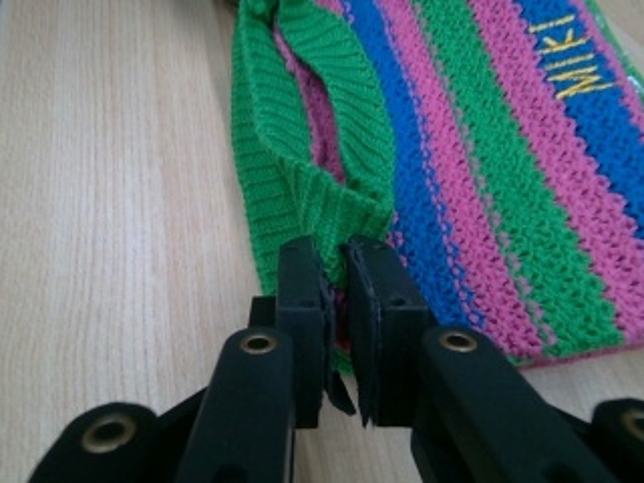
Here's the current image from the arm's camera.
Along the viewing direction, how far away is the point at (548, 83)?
0.147 m.
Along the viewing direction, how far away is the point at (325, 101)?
0.135 m.
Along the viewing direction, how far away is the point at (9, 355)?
0.112 m.
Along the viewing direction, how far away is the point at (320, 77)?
0.137 m.
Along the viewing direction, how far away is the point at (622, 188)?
0.132 m.
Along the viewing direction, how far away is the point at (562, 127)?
0.141 m.
